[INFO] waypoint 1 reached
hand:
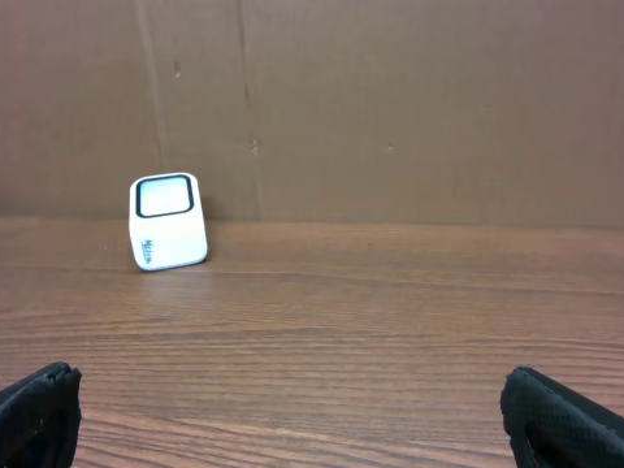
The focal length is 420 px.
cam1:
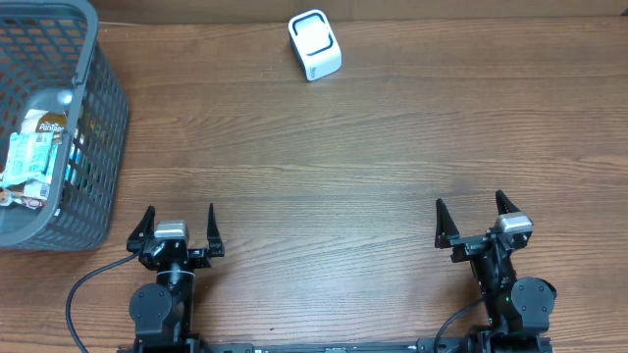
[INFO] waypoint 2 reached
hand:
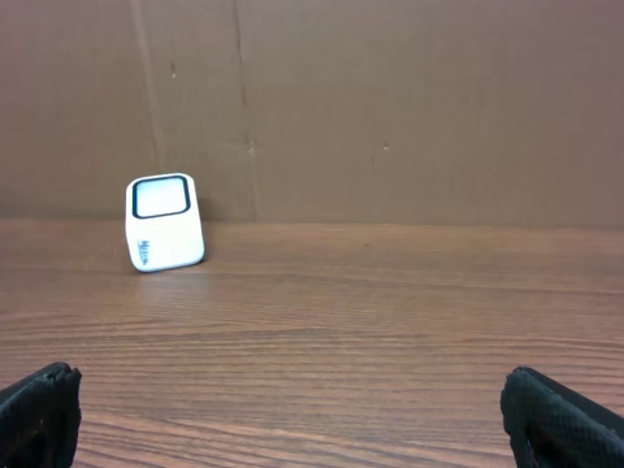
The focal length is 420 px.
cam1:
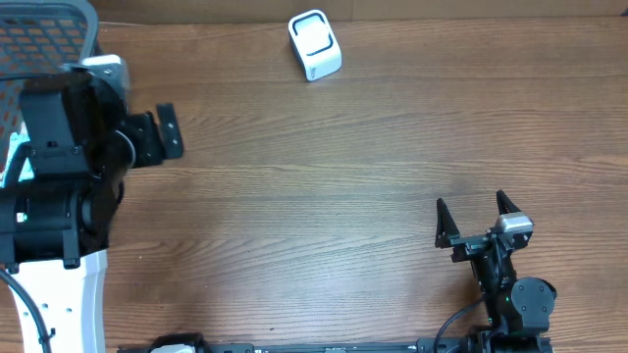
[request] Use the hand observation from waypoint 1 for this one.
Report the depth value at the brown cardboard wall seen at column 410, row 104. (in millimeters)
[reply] It's roughly 558 millimetres from the lens.
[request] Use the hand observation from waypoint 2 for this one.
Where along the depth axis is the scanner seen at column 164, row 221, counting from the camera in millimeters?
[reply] Its depth is about 515 millimetres.
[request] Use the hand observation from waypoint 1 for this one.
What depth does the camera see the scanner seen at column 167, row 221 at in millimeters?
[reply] Maybe 516 millimetres.
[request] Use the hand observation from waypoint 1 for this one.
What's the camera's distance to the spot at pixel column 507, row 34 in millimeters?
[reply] Around 507 millimetres.
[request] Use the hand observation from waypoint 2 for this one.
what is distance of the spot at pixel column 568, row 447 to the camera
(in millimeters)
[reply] The camera is 75 millimetres from the spot at pixel column 568, row 447.
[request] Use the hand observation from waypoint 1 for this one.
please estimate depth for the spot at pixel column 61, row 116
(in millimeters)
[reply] Around 643 millimetres.
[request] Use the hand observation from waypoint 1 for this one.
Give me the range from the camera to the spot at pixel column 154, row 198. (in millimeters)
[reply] Roughly 547 millimetres.
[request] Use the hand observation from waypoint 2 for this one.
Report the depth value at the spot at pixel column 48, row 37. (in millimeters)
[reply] It's about 591 millimetres away.
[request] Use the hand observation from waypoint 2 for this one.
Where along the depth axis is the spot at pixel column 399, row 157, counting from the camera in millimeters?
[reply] Depth: 590 millimetres.
